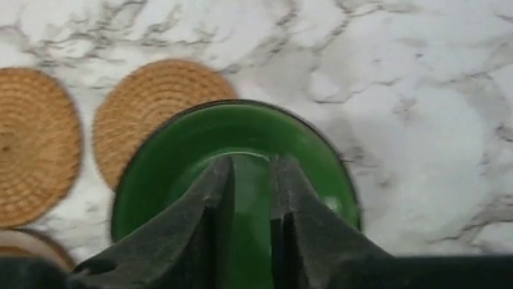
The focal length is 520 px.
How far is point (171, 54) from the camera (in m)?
0.343
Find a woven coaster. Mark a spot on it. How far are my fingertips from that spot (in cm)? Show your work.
Where the fingertips would meet: pixel (251, 165), depth: about 14.9 cm
Woven coaster: pixel (7, 145), depth: about 34.3 cm
Ahead = object depth - fingertip depth = 34.3 - 14.9 = 19.4 cm
Right of the fingertips: about -17.3 cm
Down from the fingertips: about 1.1 cm
Distance = sqrt(ahead^2 + right^2 + down^2) = sqrt(19.4^2 + (-17.3)^2 + 1.1^2) = 26.0 cm
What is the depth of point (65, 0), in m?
0.360
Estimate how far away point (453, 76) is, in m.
0.317
